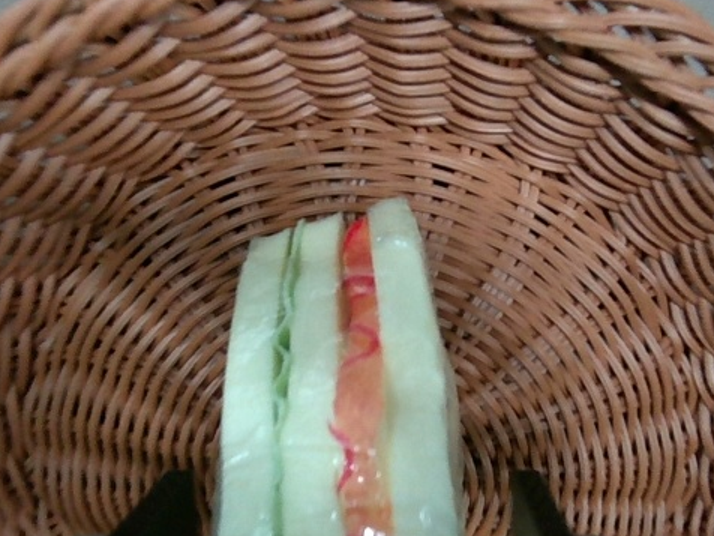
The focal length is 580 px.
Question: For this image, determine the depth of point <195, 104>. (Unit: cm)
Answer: ~15.4 centimeters

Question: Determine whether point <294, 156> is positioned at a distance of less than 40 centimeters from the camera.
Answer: yes

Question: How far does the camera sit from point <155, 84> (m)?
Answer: ~0.145 meters

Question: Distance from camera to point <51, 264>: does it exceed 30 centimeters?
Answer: no

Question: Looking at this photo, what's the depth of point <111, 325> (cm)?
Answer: ~18.6 centimeters

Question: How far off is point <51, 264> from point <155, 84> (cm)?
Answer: ~6.8 centimeters

